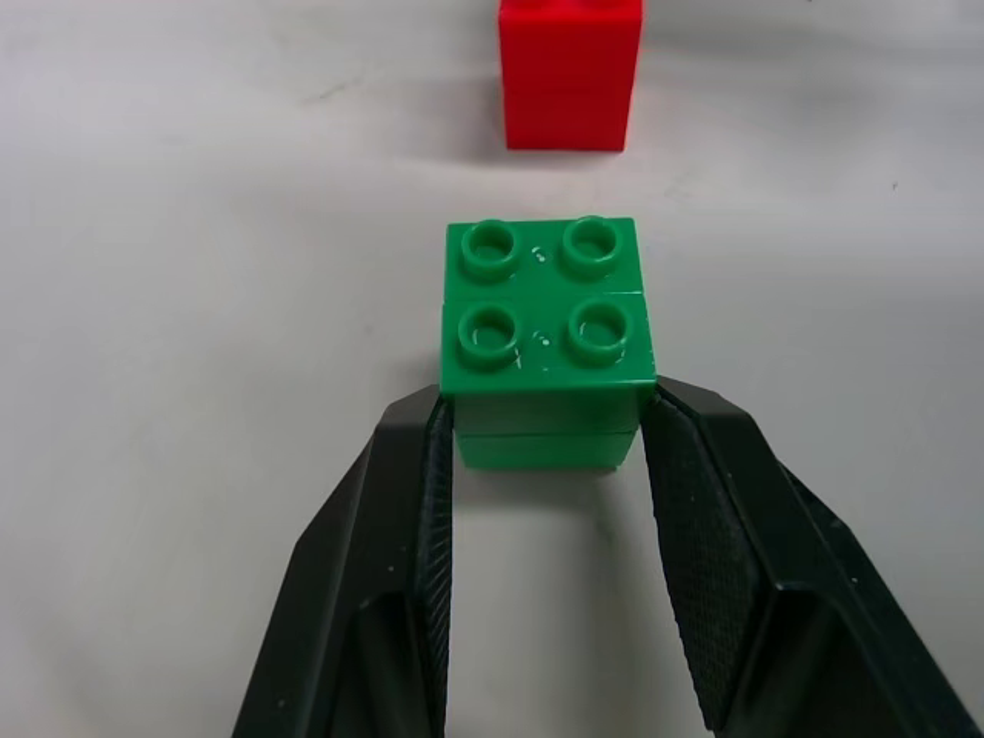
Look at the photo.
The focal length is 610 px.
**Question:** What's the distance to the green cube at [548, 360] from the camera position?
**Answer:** Roughly 9.2cm from the viewpoint.

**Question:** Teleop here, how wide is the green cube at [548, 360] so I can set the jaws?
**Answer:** Just about 3.2cm.

